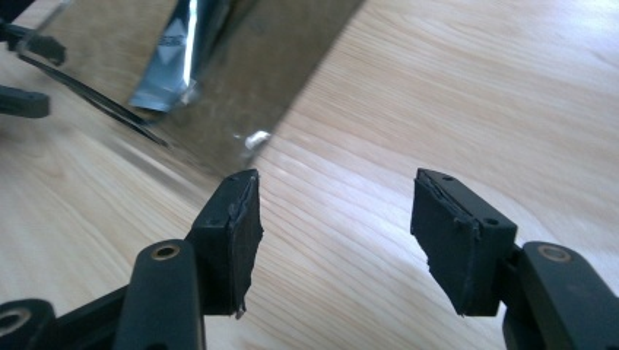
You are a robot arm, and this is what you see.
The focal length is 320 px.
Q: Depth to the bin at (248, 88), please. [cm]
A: 23.8 cm
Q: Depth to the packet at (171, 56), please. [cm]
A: 24.8 cm
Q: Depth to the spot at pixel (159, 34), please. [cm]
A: 30.2 cm
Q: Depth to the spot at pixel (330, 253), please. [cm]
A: 17.1 cm
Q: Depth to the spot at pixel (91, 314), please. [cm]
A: 6.1 cm
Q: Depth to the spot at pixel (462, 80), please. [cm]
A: 19.2 cm
